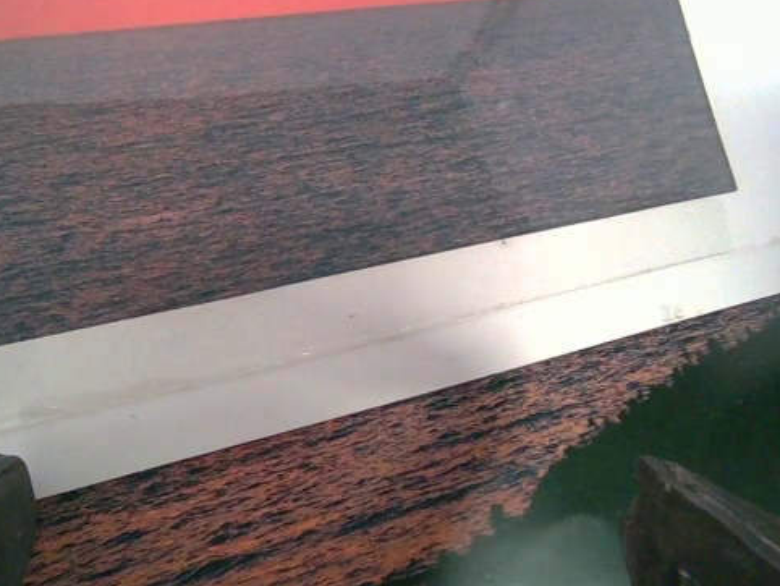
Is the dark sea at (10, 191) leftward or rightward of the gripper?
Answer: Easy: left.
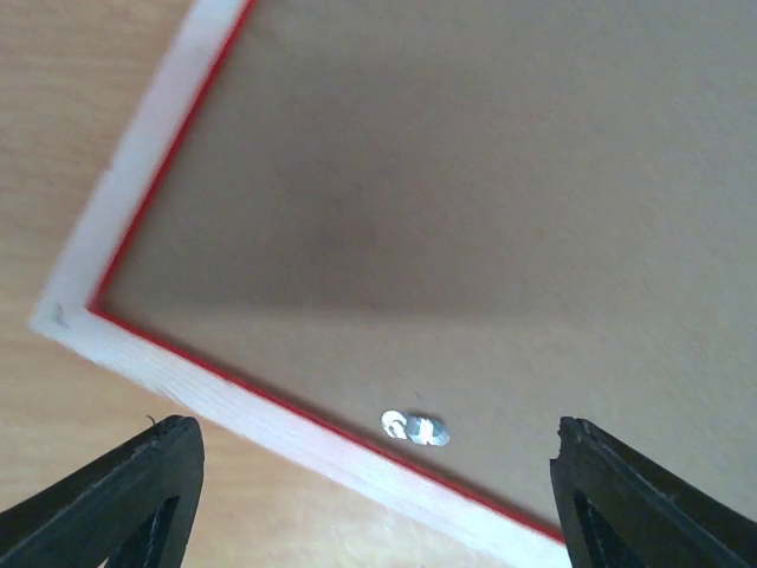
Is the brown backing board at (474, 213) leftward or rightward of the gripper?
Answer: Easy: right.
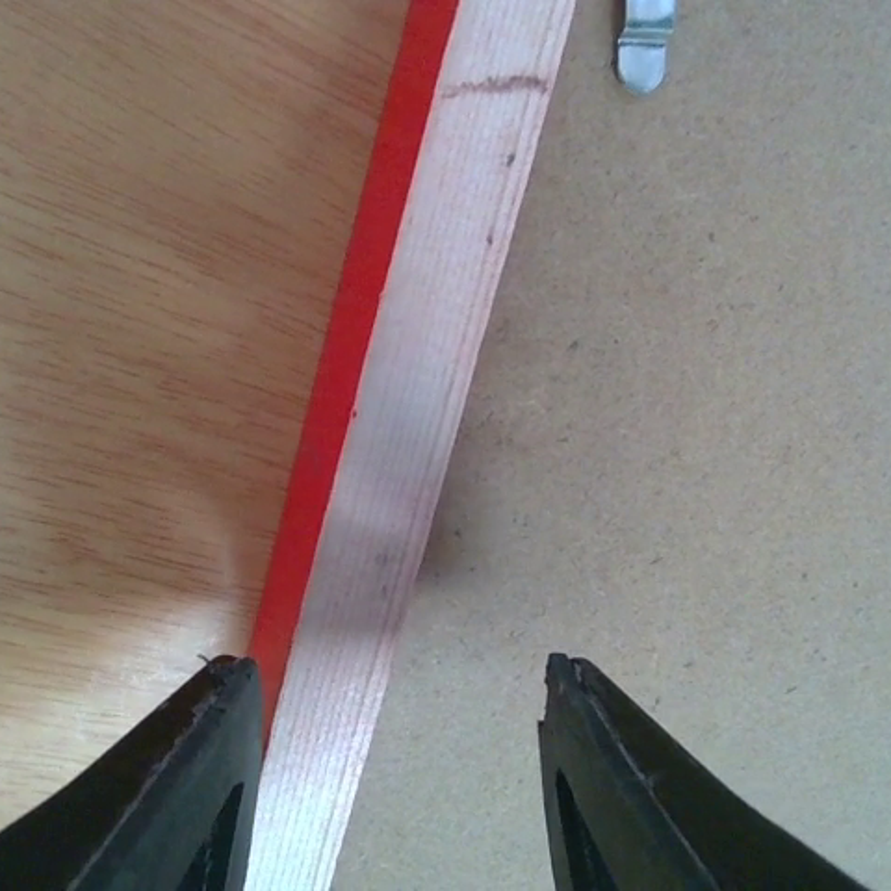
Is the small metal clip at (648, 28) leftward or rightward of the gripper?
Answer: Easy: right.
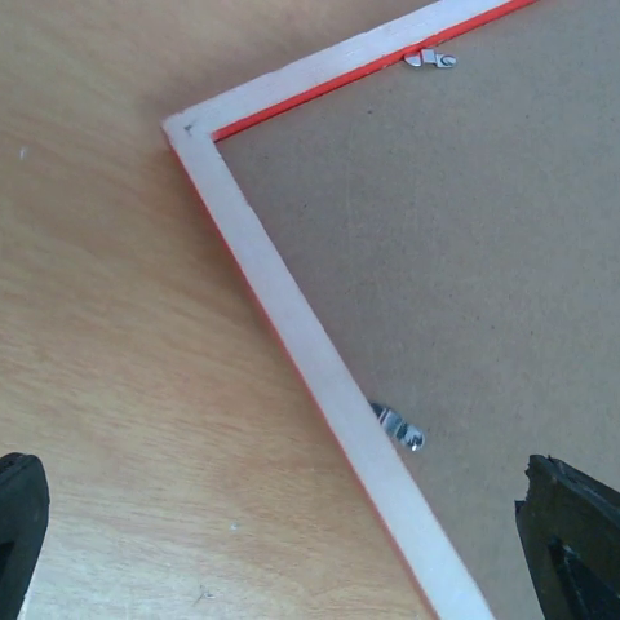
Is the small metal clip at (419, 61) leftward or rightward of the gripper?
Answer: Easy: right.
